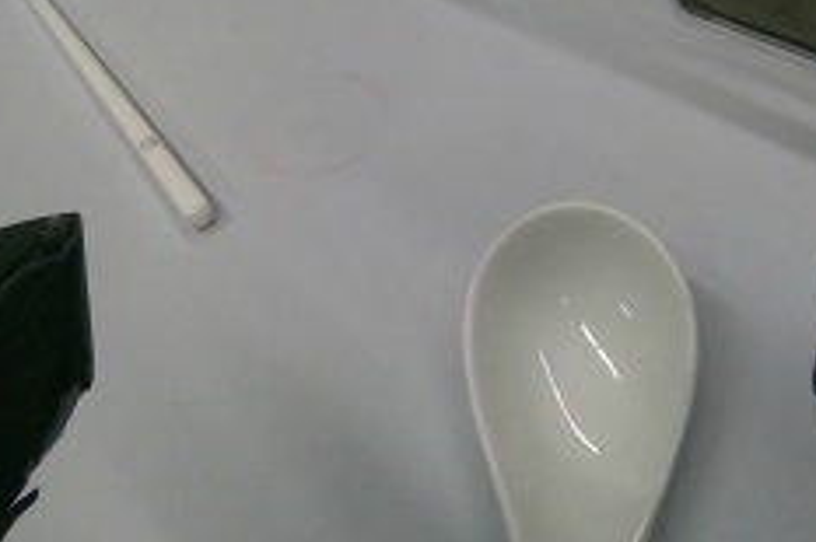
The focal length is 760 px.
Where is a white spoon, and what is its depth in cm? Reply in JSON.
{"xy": [583, 340], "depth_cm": 15.0}
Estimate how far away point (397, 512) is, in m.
0.142
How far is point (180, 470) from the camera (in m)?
0.156
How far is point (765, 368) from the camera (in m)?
0.146
